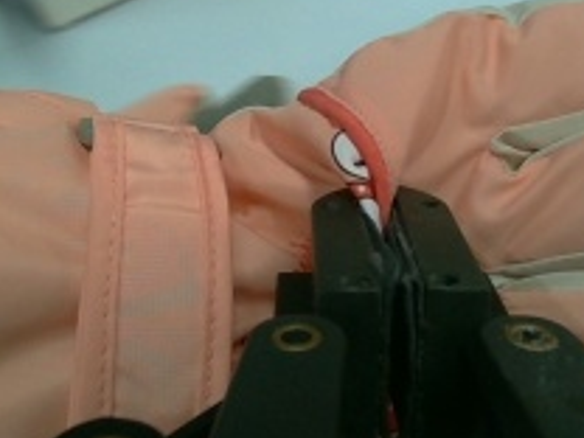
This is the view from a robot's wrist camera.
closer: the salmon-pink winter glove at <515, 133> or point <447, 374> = point <447, 374>
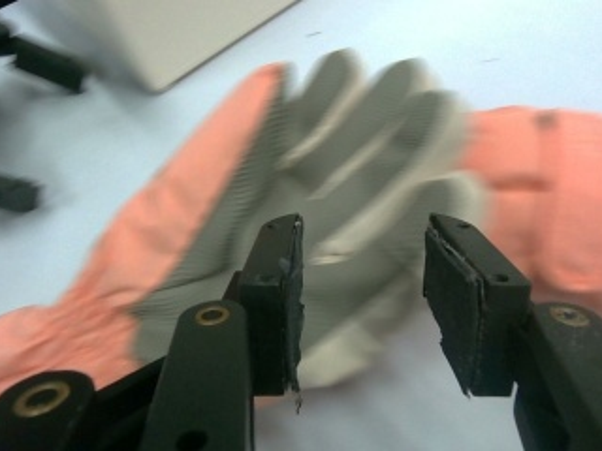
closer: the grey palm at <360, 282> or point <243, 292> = point <243, 292>
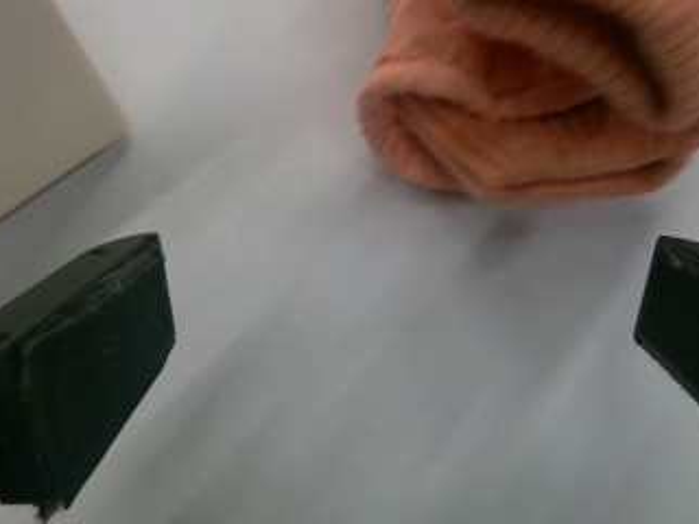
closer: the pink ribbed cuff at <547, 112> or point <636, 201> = pink ribbed cuff at <547, 112>
